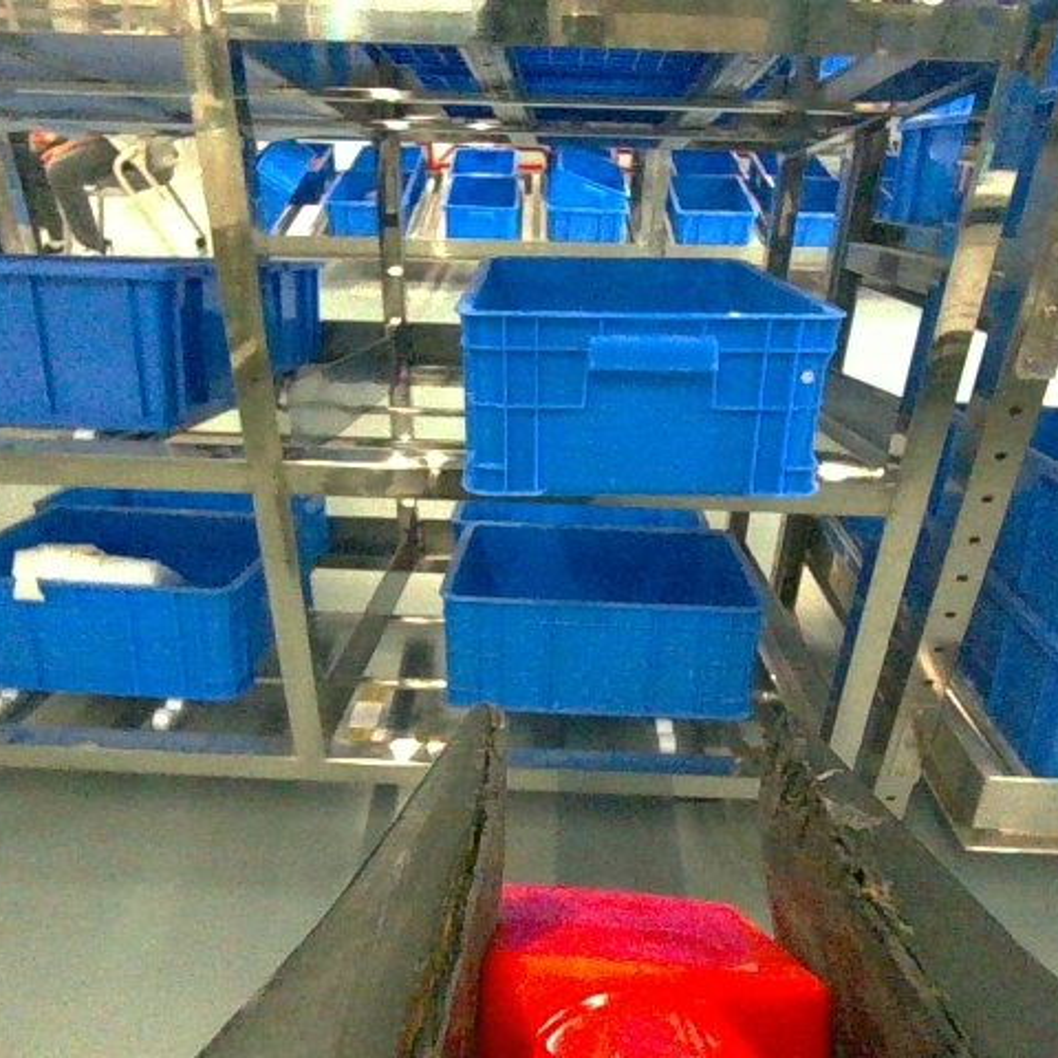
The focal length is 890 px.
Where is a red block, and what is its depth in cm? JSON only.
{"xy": [640, 984], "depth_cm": 7.7}
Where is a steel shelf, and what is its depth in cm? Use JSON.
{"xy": [250, 397], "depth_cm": 85.8}
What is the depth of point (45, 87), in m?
0.954
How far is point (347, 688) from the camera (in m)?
1.301
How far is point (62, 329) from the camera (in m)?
0.903
